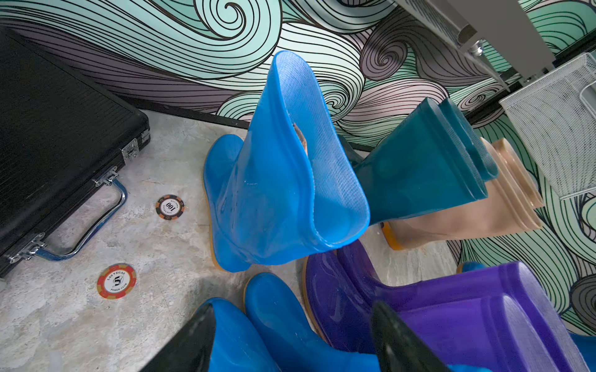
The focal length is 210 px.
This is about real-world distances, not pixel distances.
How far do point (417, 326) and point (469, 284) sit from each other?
0.282 feet

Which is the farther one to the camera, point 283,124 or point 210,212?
point 210,212

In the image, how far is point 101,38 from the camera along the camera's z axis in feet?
1.049

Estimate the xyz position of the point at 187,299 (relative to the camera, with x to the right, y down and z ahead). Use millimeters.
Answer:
(-154, 148, 302)

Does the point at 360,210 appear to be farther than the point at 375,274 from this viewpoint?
No

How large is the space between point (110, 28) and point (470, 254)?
104.3 centimetres

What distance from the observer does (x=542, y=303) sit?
0.224 m

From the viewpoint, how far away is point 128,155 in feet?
1.034

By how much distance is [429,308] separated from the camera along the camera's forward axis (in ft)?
0.808

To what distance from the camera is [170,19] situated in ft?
1.043

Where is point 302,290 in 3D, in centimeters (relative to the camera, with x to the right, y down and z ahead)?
(1.5, 17.3, 38.6)

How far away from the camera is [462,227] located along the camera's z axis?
42.4 centimetres

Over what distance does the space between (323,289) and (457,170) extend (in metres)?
0.266

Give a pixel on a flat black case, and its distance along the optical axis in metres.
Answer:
(48, 145), 0.250 metres

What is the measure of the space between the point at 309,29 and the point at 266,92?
0.928 ft

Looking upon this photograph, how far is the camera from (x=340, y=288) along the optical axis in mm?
357

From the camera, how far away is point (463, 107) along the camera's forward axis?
0.659 meters

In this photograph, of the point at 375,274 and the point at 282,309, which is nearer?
the point at 282,309
